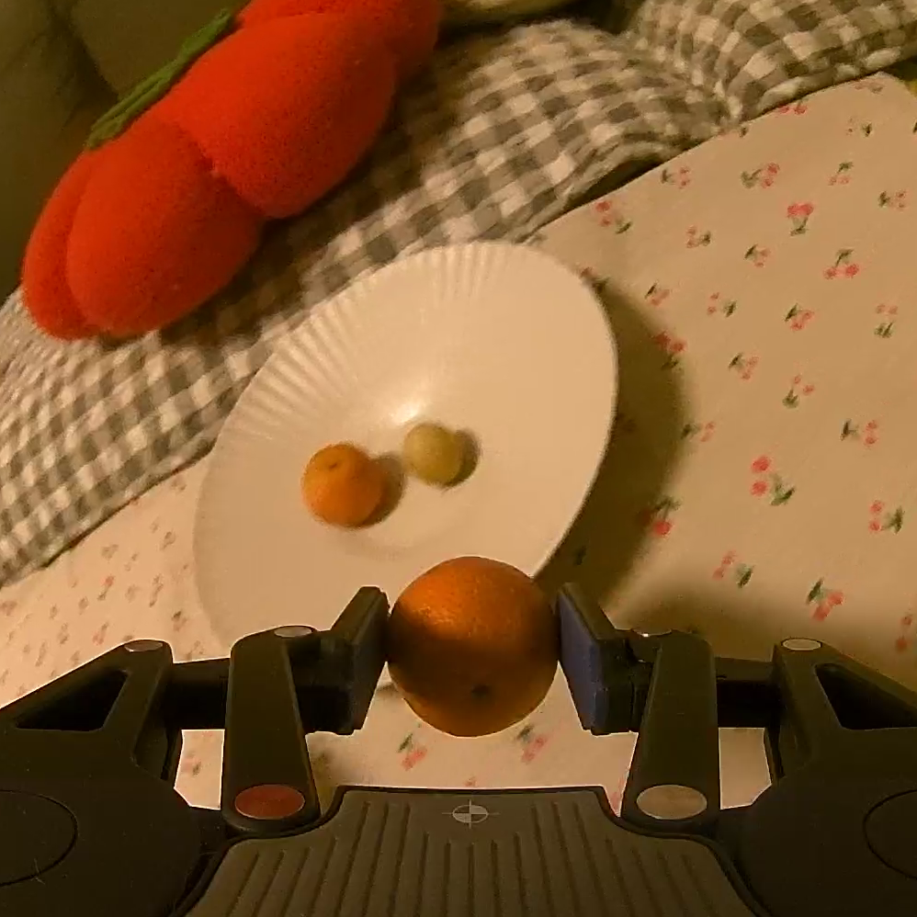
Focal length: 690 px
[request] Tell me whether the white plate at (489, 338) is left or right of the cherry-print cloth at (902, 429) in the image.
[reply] Left.
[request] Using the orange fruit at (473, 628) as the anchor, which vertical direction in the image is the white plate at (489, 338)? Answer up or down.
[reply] Up.
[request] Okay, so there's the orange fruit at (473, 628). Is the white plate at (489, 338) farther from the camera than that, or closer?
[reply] Farther.
